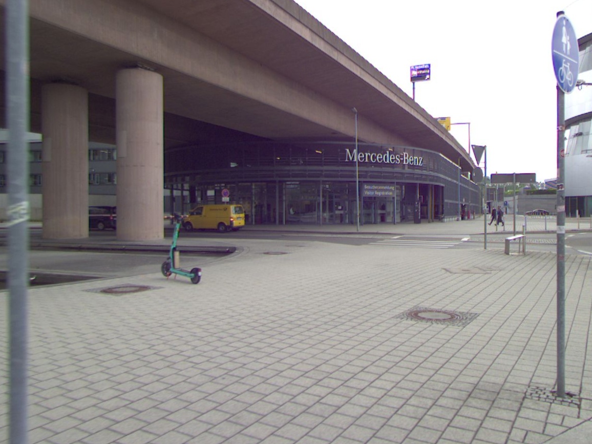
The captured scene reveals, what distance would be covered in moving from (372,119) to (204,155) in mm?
16416

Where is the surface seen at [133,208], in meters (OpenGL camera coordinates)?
(-6.98, 0.60, -22.73)

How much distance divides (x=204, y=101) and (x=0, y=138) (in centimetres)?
6614

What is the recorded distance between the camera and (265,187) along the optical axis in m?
51.1

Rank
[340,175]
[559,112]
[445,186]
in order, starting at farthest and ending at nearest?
[445,186]
[340,175]
[559,112]

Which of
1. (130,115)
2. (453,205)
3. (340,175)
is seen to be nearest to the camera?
(130,115)

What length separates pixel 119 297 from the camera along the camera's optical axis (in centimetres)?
796

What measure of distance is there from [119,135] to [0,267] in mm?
11438

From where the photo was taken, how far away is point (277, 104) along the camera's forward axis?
107 feet

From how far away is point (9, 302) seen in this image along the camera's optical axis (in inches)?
295

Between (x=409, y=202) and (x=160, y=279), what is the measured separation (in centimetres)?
5052

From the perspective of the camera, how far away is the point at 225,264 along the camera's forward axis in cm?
1234

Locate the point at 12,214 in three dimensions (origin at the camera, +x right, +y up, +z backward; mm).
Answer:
(-29060, 742, -55228)

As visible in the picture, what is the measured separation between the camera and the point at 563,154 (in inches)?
154

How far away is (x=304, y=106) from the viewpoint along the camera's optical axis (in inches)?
1418

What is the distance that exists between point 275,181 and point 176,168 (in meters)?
9.54

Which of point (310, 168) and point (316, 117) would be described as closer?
point (316, 117)

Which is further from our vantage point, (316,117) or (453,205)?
(453,205)

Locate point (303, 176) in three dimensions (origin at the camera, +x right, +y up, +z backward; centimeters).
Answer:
(77, 382, -4405)

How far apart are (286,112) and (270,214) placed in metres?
19.9

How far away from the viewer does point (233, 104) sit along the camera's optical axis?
106 ft

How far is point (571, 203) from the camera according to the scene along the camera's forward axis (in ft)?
12.8

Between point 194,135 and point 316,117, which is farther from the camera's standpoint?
point 194,135
